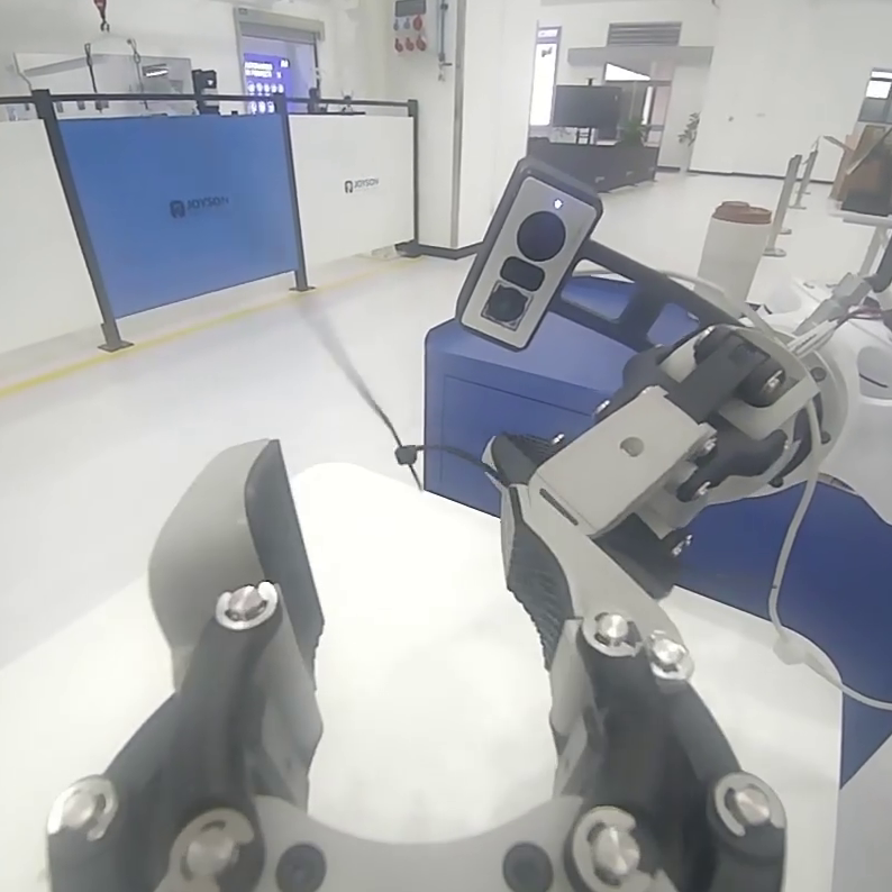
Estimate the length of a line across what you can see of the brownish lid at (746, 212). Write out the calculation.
Real size: about 7.1 cm
Edge pixels: (715, 209), (771, 215)
Size in pixels = sqrt((771 - 715)^2 + (215 - 209)^2) = 56 px
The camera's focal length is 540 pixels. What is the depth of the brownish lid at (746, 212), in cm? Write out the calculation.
Depth = focal length * real size / size in pixels = 540 * 7.1 / 56 = 68.5 cm
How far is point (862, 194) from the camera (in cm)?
208.1
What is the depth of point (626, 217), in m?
4.799
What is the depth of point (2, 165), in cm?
224.9
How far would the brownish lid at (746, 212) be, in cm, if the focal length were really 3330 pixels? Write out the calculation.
Depth = focal length * real size / size in pixels = 3330 * 7.1 / 56 = 422.2 cm
